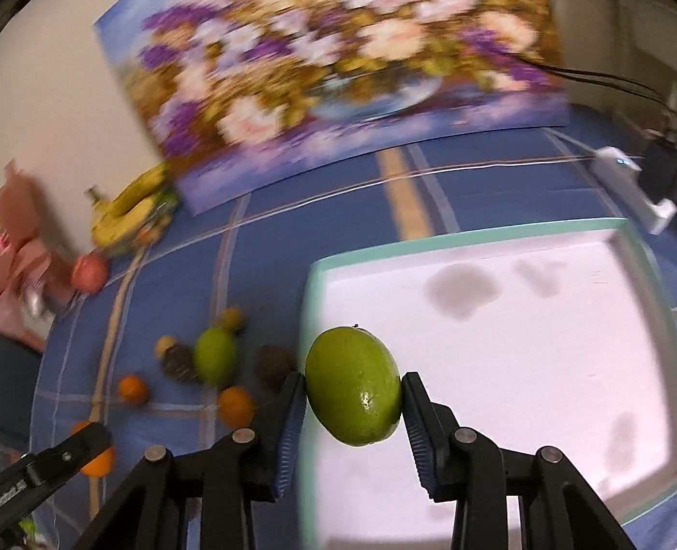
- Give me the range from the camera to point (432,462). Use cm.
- 6.4 cm.
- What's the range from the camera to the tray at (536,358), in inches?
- The camera is 6.6 in from the tray at (536,358).
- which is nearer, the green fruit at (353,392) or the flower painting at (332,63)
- The green fruit sits closer.
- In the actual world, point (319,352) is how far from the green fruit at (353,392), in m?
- That's roughly 0.021 m.
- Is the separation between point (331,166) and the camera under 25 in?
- yes
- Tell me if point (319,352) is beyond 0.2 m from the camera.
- no
